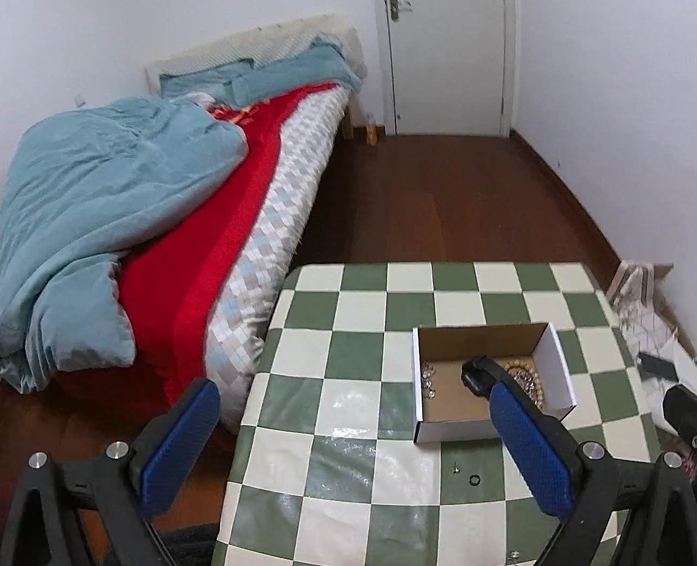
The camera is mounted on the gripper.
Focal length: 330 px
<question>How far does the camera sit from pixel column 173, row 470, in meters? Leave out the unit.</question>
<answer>0.07</answer>
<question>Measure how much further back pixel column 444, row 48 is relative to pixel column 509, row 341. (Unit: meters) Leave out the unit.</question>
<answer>1.30</answer>
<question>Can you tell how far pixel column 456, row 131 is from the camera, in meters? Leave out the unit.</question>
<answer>2.13</answer>
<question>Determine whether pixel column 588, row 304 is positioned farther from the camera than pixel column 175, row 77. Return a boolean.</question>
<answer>False</answer>
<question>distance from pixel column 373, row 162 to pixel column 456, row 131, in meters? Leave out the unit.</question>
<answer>0.78</answer>
